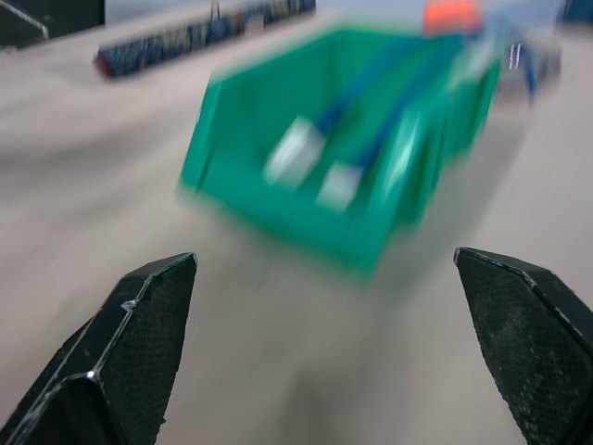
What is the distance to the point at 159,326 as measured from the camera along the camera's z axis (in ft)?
0.246

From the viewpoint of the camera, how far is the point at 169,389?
0.078 metres

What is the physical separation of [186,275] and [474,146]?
0.243 meters

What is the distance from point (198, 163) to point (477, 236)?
150mm

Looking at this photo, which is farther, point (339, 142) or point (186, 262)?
point (339, 142)

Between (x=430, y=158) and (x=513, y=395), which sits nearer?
(x=513, y=395)

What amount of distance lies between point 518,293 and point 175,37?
521 mm

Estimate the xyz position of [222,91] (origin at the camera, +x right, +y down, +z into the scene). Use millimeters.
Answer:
(-36, -68, 189)

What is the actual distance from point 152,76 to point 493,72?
0.413m

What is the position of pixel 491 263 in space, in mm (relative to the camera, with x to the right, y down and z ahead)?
(46, 10, 84)

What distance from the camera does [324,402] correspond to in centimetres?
13.5

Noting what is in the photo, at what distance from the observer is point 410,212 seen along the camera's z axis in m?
0.165

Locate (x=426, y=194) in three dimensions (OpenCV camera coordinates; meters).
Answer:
(0.061, -0.013, 0.165)

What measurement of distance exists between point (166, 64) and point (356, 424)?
1.565 ft

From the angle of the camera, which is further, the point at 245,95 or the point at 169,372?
the point at 245,95

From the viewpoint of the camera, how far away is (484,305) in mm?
86

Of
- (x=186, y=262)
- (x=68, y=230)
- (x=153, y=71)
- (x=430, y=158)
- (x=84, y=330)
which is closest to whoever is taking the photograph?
(x=84, y=330)

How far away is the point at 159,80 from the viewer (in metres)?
0.469

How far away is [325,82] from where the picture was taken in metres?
0.252

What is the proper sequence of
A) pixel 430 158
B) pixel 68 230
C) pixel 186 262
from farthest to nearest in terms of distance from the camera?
pixel 68 230 > pixel 430 158 > pixel 186 262

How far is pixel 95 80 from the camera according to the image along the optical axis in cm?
49.8

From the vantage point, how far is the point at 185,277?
0.092m

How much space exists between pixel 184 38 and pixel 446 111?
436 mm
